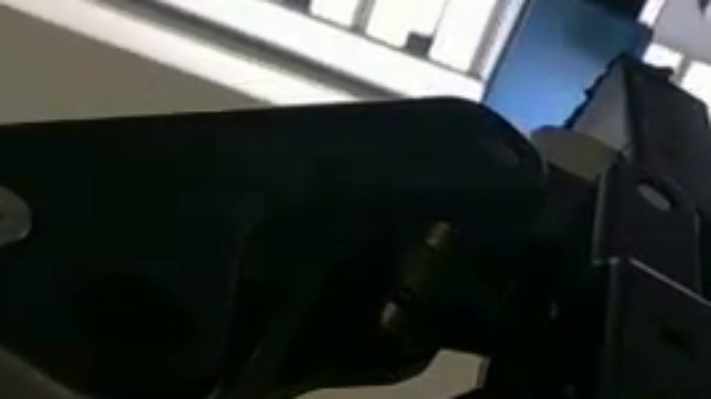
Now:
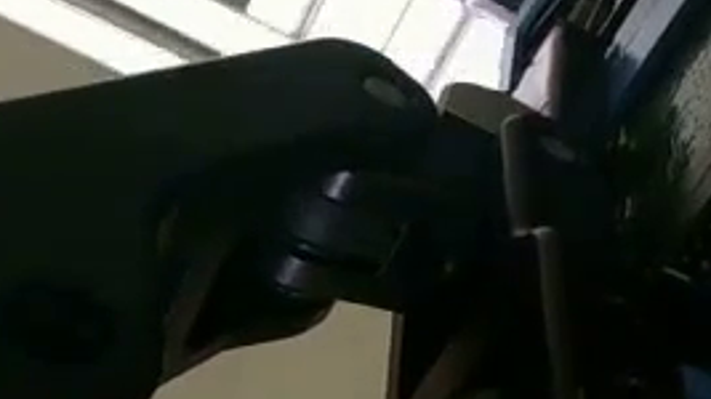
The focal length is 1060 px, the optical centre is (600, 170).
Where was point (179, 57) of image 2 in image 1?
[256, 59]
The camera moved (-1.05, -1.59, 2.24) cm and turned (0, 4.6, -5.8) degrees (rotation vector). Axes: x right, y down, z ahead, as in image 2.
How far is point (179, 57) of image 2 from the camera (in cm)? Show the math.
In image 1: (256, 59)
Lens distortion: small
Without the rotation = (256, 59) rotated by (0, -4.6, 5.8) degrees = (173, 16)
Parallax in y = 16 − 57 = -41 px
Pixels from centre = 16 − 170 = -154 px
Depth = (focal length × move down − pixels from centre × move ahead) / parallax = (1060 × (-1.59) − (-154) × 2.24) / (-41) = (-1685.4 − (-344.96)) / (-41) = -1340.44 / (-41) = 32.7 cm
